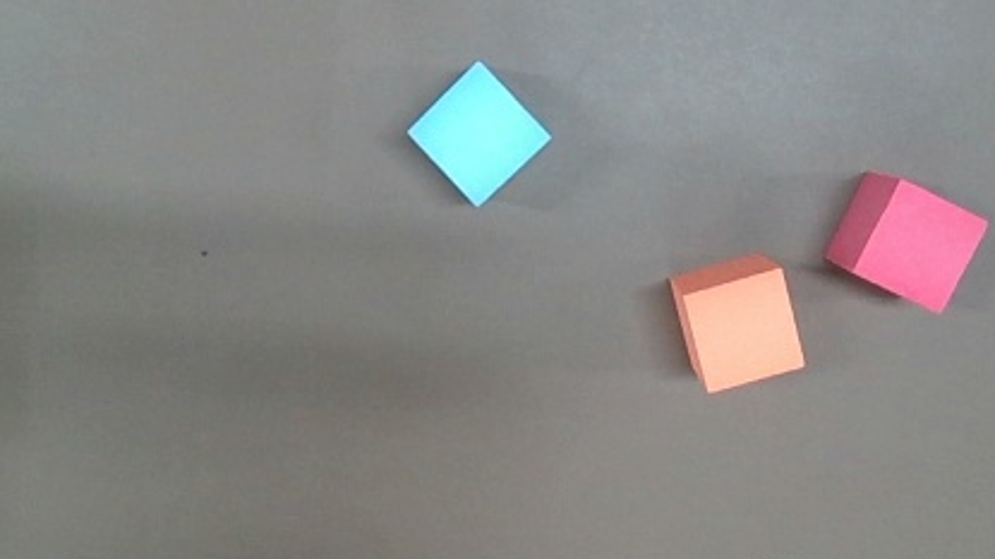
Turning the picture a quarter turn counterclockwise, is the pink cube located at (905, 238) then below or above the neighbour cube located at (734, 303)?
Above
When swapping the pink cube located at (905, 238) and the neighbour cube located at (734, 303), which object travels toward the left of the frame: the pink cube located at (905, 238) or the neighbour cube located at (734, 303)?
The pink cube
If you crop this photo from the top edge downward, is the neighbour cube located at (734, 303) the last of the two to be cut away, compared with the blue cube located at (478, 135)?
Yes
